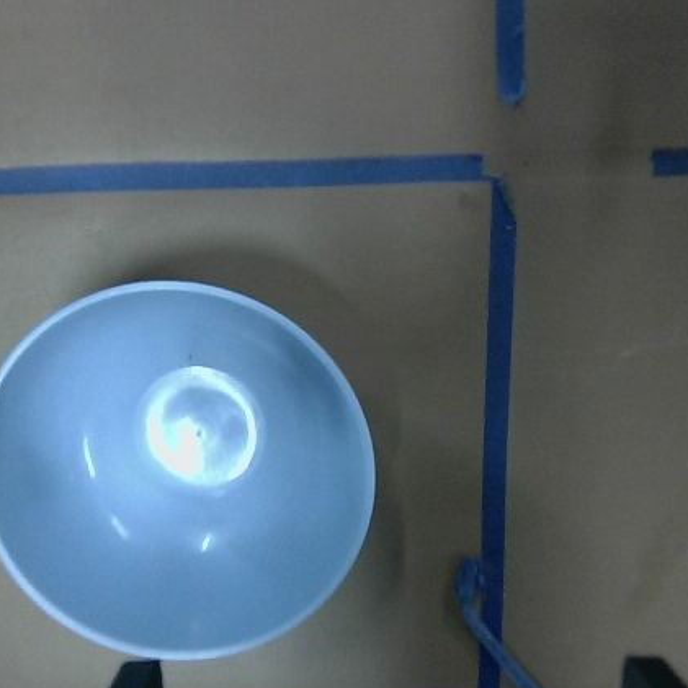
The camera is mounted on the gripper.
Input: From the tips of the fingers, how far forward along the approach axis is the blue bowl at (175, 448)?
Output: 152 mm
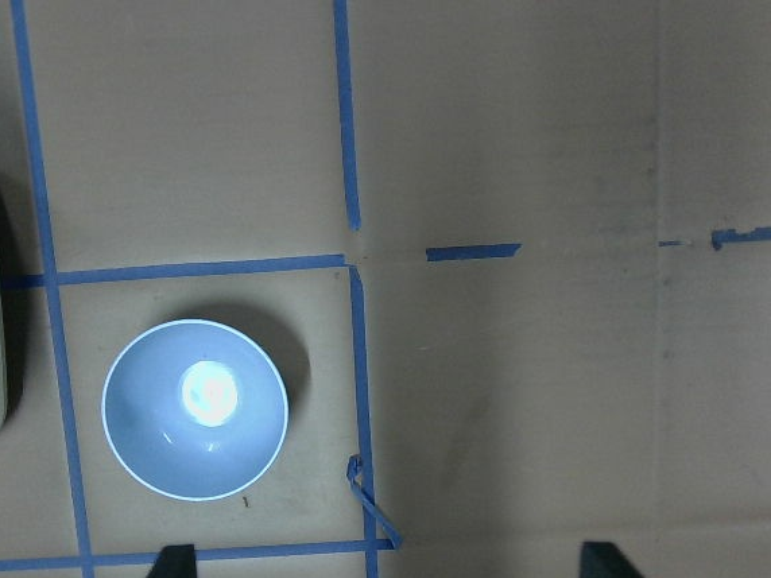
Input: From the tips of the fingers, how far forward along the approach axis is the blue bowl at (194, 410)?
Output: 343 mm
